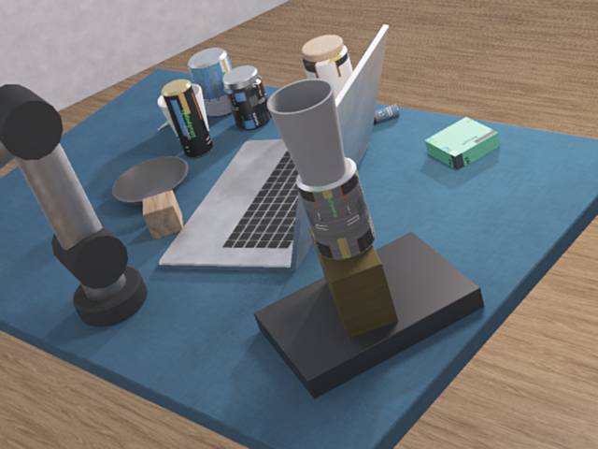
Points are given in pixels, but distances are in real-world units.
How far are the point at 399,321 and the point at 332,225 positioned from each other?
156 mm

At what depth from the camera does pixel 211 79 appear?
78.91 inches

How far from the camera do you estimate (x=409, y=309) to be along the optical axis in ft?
4.557

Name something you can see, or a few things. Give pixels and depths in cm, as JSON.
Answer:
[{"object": "box", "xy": [324, 335], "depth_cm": 139.2}]

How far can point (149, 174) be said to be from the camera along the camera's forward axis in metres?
1.919

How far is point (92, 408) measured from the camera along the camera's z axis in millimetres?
2896

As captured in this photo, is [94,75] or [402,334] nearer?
[402,334]

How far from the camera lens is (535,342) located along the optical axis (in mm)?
2642

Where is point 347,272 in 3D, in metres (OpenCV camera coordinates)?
(0.058, 0.058, 1.330)

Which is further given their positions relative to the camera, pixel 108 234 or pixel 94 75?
pixel 94 75

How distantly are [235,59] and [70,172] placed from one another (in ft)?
9.998

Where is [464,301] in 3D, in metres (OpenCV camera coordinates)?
(0.208, 0.097, 1.385)

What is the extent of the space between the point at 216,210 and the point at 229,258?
148 mm

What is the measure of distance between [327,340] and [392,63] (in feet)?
9.215

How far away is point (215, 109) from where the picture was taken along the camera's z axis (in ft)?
6.692

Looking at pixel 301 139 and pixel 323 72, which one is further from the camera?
pixel 323 72

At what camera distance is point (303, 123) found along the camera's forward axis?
48.69 inches

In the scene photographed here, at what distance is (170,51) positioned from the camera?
4.683 meters
